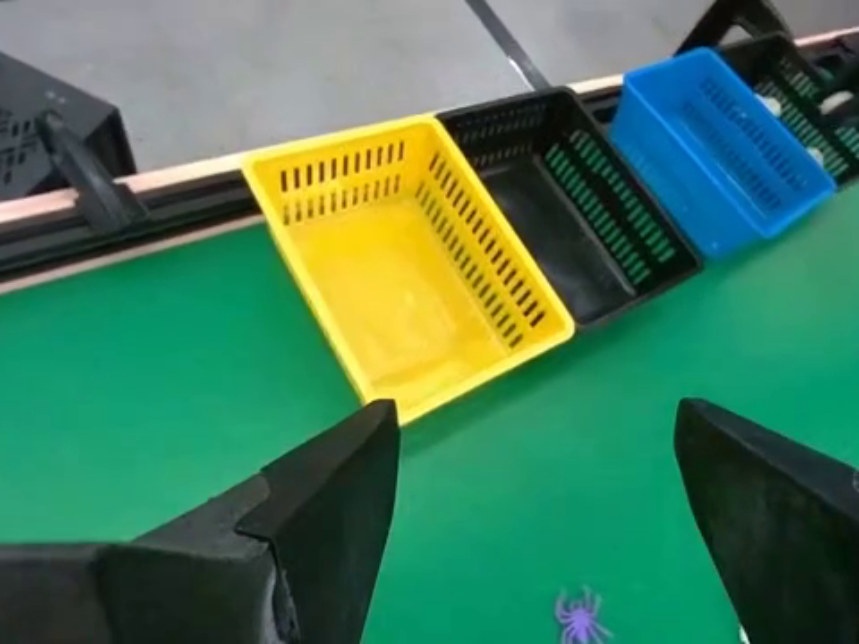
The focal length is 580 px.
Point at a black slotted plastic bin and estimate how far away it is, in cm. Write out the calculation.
Position in the image: (609, 247)
Endpoints: (508, 98), (643, 299)
Apparent span = sqrt((643 - 508)^2 + (299 - 98)^2) = 242 px
Actual span ≈ 15.7 cm
Distance from the camera = focal length * actual span / apparent span = 580 * 15.7 / 242 = 37.6 cm
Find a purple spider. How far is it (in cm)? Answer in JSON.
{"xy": [577, 616], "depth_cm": 28.5}
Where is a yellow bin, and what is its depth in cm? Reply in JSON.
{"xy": [433, 301], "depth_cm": 33.7}
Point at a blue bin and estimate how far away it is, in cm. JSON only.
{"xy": [700, 177], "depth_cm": 40.1}
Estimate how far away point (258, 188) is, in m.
0.270
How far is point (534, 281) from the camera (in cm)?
30.2
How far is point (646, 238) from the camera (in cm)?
37.5
